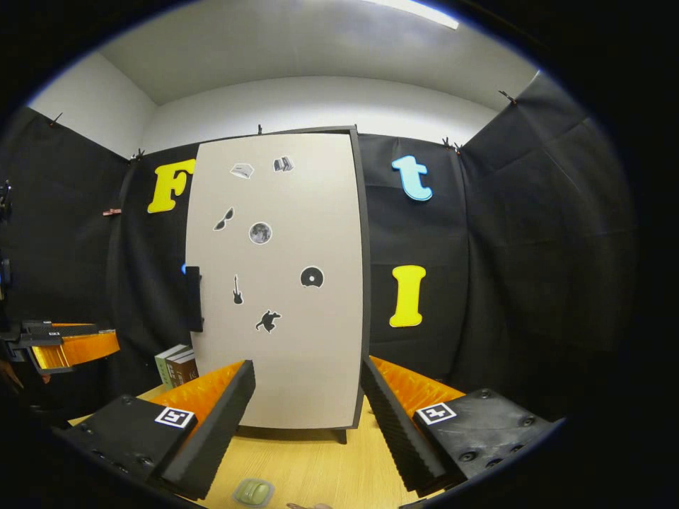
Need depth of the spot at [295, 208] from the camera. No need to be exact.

416mm.

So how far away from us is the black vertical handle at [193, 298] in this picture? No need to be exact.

357mm.

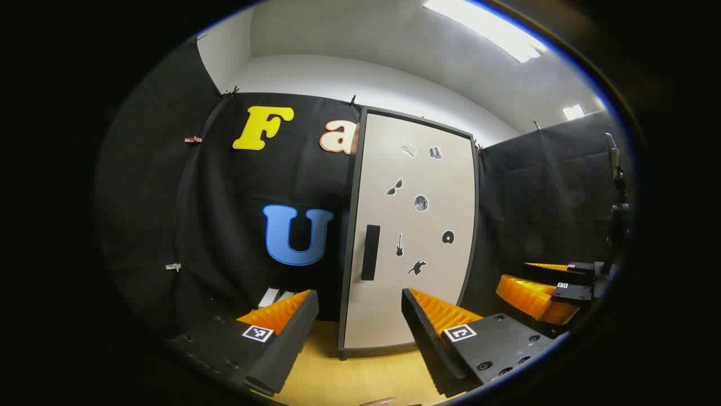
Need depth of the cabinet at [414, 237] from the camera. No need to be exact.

431mm.

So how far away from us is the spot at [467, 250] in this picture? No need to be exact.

447mm.

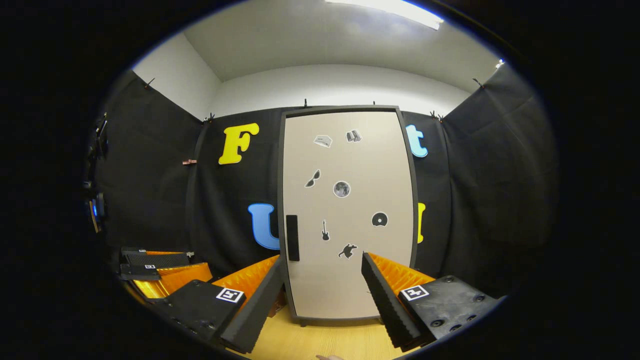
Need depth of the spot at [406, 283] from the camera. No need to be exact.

75mm.

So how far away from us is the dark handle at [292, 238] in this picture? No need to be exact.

398mm.

